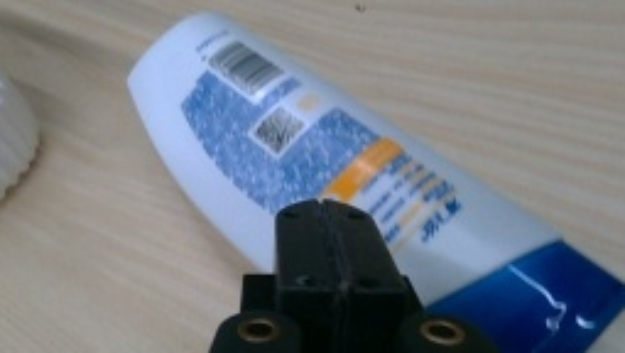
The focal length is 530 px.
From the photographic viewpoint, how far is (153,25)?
25.7 centimetres

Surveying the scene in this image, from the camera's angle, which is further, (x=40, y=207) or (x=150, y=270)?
(x=40, y=207)

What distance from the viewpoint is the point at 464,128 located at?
0.194 m

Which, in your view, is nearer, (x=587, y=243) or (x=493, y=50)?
(x=587, y=243)

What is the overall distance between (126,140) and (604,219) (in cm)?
17.4

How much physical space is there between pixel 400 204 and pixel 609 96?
0.104 meters

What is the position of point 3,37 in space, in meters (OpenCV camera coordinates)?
(-0.164, -0.074, 0.273)

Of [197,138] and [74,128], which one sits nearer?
[197,138]

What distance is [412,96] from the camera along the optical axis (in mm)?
206

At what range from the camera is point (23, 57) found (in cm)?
26.0

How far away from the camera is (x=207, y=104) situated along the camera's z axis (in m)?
0.166

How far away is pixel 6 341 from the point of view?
172 mm

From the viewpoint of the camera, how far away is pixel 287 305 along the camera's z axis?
7.5 centimetres

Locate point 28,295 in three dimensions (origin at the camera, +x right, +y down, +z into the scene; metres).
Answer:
(-0.102, 0.043, 0.181)

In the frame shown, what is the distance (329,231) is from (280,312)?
0.021 m

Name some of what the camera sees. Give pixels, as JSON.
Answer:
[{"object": "tube", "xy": [324, 140]}]

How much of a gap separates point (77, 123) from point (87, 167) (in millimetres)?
27

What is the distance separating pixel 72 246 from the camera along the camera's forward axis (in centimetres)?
19.0
